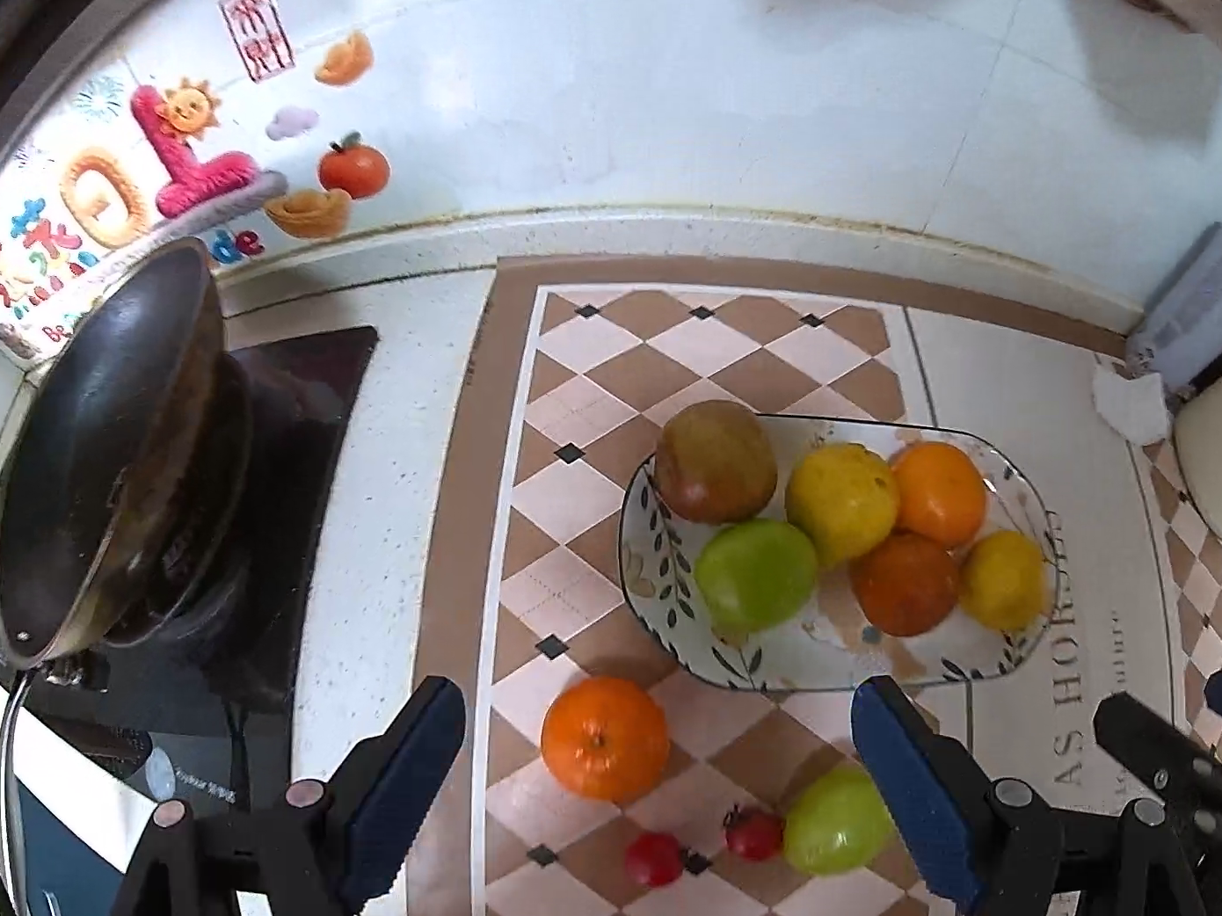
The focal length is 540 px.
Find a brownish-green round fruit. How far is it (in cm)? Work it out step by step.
Location: (717, 470)
Edge pixels: (715, 401), (715, 523)
Apparent size = 523 − 401 = 122 px
Physical size ≈ 6.1 cm
Distance = focal length × physical size ÷ apparent size = 540 × 6.1 ÷ 122 = 27.0 cm
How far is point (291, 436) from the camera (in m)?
0.338
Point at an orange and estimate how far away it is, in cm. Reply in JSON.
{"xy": [907, 577], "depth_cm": 25.0}
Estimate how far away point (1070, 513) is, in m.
0.318
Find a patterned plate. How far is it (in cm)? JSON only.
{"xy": [825, 649], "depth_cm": 28.0}
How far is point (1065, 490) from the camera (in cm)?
32.4
